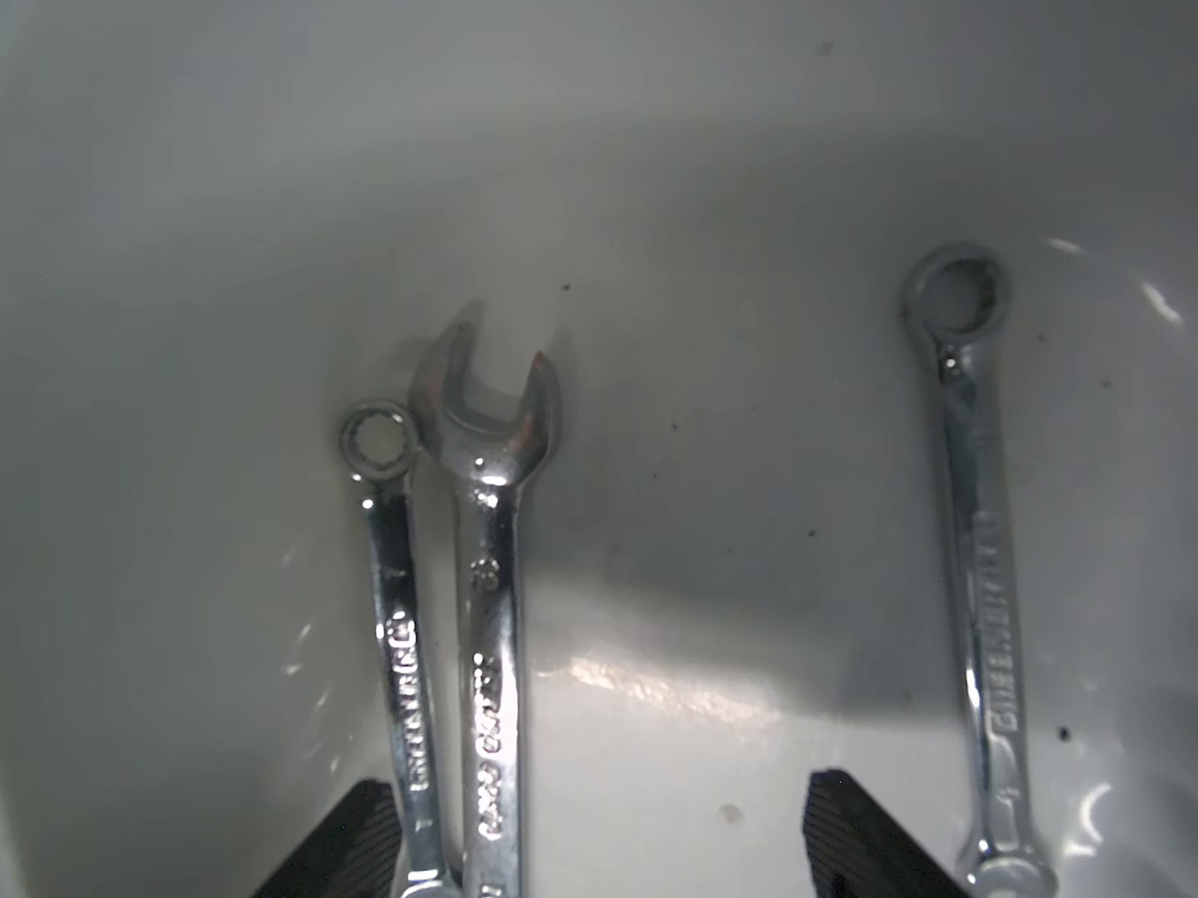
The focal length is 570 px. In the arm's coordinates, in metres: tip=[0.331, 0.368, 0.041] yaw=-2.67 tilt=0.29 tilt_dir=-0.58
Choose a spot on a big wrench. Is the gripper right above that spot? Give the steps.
Big wrench: at (493, 616)
Going straight down, the gripper lands at: (602, 710)
Error right in the picture ≈ -0.022 m
Error up in the picture ≈ 0.019 m
Picture right, in the arm's axes = (cos(yaw), sin(yaw)) = (cos(-2.67), sin(-2.67)) = (-0.891, -0.454)
Picture up, in the arm's axes = (-sin(yaw), cos(yaw)) = (0.454, -0.891)
Move = error right · picture right + error up · picture up = -0.022 · (-0.891, -0.454) + 0.019 · (0.454, -0.891) = (0.028, -0.007) m
New position = tip + move = (0.331, 0.368) + (0.028, -0.007) = (0.359, 0.361) m
Distance to move = √(0.028² + (-0.007)²) = 0.029 m
Lined up (within 0.02 m)? 0.029 ≥ 0.02, so no
